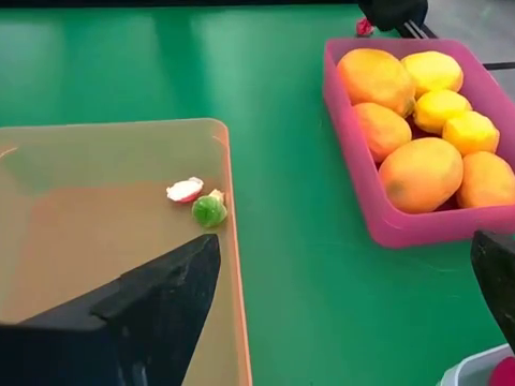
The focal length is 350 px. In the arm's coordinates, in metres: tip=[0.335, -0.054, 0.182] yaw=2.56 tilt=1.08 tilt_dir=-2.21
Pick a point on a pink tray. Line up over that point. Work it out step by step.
Pink tray: pixel (400, 229)
Going straight down, the gripper lands at: (292, 384)
Offset right in the image: about 0.085 m
Offset up in the image: about 0.110 m
Image right, in the arm's axes = (cos(yaw), sin(yaw)) = (cos(2.56), sin(2.56)) = (-0.836, 0.549)
Image up, in the arm's axes = (-sin(yaw), cos(yaw)) = (-0.549, -0.836)
Move = offset right * image right + offset up * image up = 0.085 * (-0.836, 0.549) + 0.110 * (-0.549, -0.836) = (-0.131, -0.045) m
Goal = tip + move = (0.335, -0.054) + (-0.131, -0.045) = (0.204, -0.099) m
Length of the move = sqrt((-0.131)^2 + (-0.045)^2) = 0.139 m
Lined up already (within 0.02 m)? 0.139 >= 0.02, so no
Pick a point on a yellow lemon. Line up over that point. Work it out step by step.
Yellow lemon: pixel (441, 103)
Going straight down, the gripper lands at: (292, 384)
Offset right in the image: about 0.155 m
Offset up in the image: about 0.273 m
Image right, in the arm's axes = (cos(yaw), sin(yaw)) = (cos(2.56), sin(2.56)) = (-0.836, 0.549)
Image up, in the arm's axes = (-sin(yaw), cos(yaw)) = (-0.549, -0.836)
Move = offset right * image right + offset up * image up = 0.155 * (-0.836, 0.549) + 0.273 * (-0.549, -0.836) = (-0.279, -0.143) m
Goal = tip + move = (0.335, -0.054) + (-0.279, -0.143) = (0.056, -0.197) m
Length of the move = sqrt((-0.279)^2 + (-0.143)^2) = 0.314 m
Lined up already (within 0.02 m)? 0.314 >= 0.02, so no
